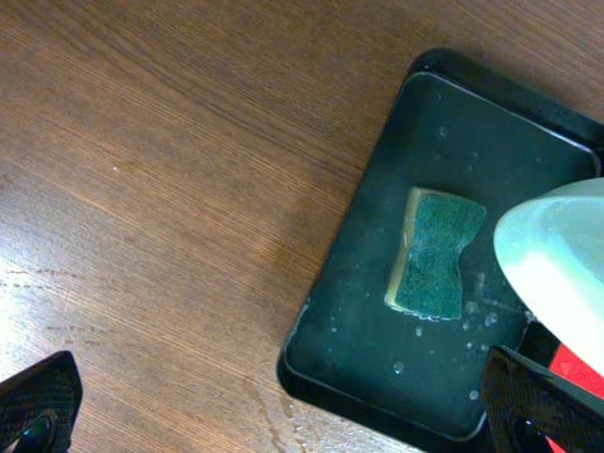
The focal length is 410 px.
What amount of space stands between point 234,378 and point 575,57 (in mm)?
378

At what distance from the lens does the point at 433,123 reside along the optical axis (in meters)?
0.326

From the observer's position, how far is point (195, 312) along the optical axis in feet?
1.054

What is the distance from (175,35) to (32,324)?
252 mm

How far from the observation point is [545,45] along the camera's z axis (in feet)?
1.097

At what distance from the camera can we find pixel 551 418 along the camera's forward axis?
0.073 m

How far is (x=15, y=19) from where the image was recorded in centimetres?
29.8

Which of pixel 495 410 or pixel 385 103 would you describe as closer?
pixel 495 410

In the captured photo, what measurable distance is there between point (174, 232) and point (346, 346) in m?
0.165

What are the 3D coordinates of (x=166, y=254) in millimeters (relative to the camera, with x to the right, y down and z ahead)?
(-107, 22, 317)

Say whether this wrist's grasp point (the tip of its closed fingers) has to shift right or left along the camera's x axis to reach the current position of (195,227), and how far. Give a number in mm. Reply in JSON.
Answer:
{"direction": "left", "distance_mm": 79}

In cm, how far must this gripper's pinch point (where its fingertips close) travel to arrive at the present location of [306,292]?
23.4

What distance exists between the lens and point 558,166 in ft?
1.100

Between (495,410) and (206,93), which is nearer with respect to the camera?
(495,410)

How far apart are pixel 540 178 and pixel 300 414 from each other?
27.3cm

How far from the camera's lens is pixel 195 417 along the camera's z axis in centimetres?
32.7

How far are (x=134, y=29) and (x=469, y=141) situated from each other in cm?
27.6

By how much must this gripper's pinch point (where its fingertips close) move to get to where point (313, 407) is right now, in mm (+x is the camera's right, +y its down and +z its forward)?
(14, 104, 216)

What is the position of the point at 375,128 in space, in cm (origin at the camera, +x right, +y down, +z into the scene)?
(5.8, -7.7, 32.6)

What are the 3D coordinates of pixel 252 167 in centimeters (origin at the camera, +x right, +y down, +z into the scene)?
(-3.9, -4.6, 31.9)

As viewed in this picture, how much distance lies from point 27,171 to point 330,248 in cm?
24.3

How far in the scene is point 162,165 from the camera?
313 millimetres

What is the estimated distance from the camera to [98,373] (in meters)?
0.318

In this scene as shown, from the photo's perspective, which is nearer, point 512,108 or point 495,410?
point 495,410

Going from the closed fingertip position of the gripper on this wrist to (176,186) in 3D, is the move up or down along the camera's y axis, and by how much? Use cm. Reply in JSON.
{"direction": "up", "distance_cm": 6.5}
